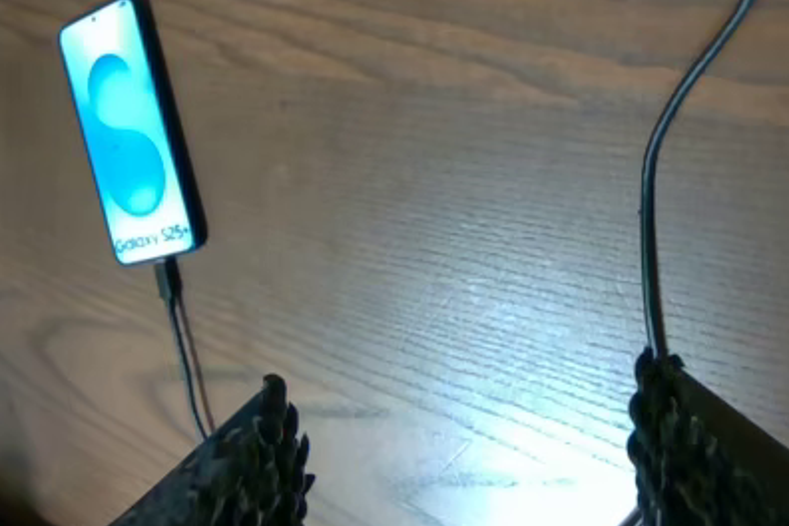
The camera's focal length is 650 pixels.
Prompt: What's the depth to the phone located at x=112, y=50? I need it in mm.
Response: 391

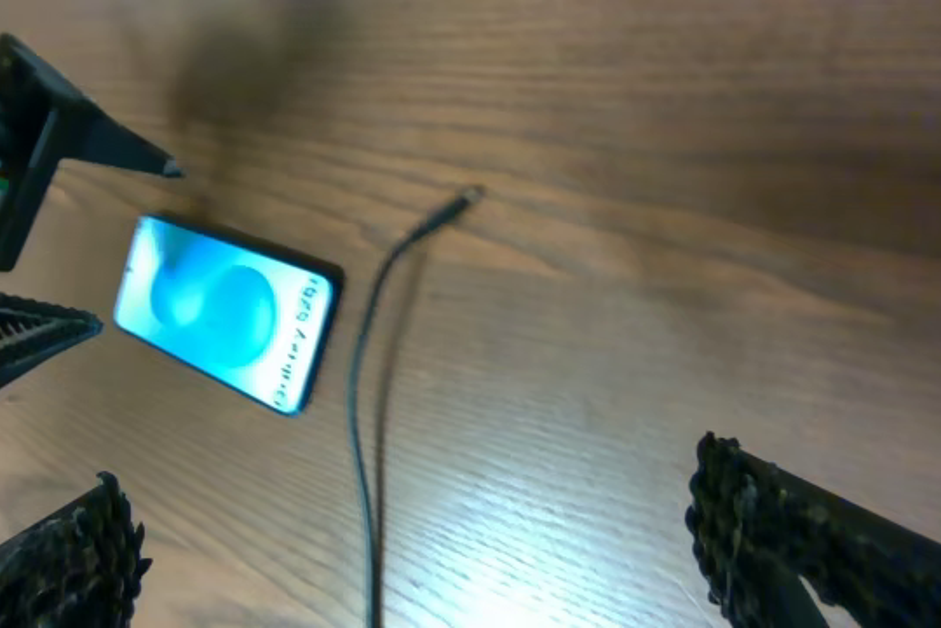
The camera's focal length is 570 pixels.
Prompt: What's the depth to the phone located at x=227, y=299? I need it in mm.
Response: 309

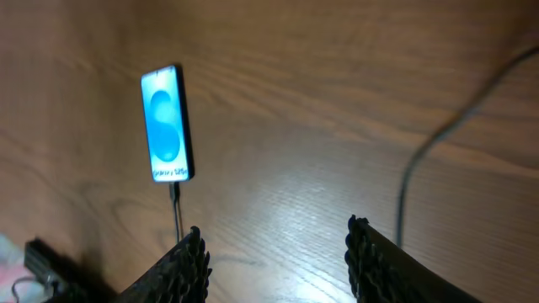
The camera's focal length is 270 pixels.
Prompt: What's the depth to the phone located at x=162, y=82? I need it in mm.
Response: 378

